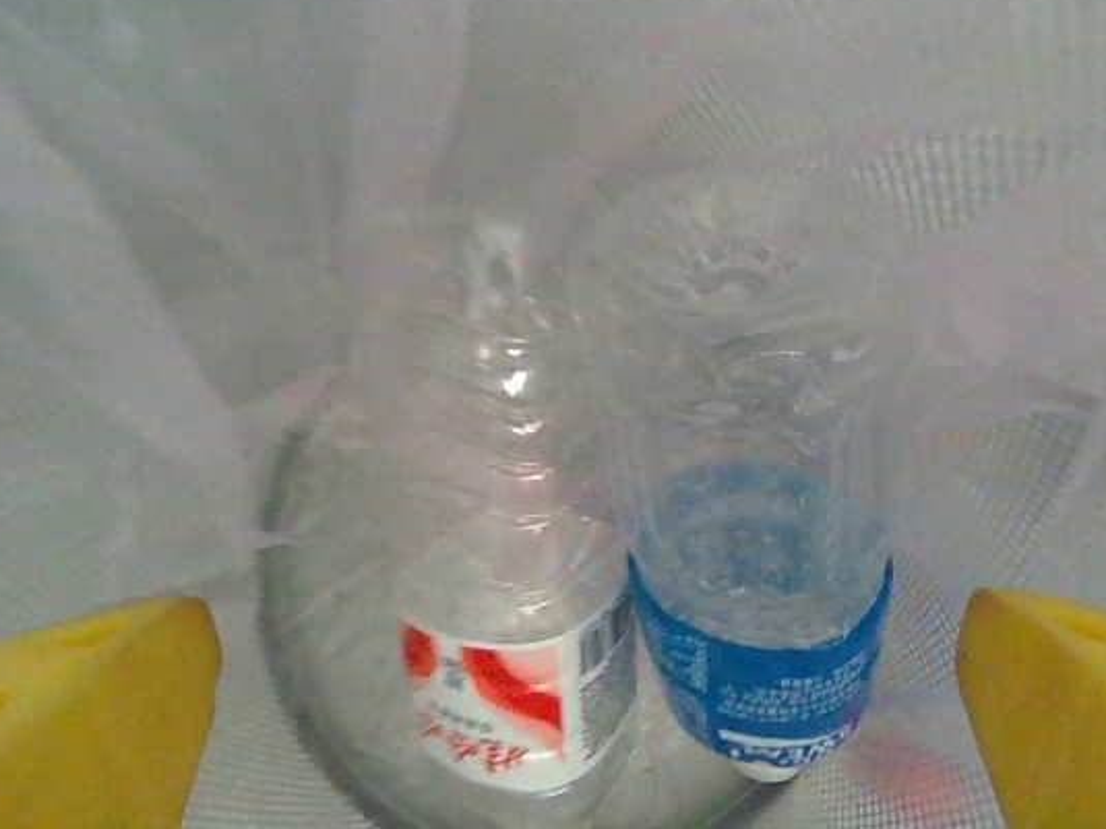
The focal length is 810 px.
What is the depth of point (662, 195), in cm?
32.1
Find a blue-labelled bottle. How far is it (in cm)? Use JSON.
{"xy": [734, 306], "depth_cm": 31.2}
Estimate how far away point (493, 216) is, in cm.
32.3
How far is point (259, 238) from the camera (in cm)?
32.7
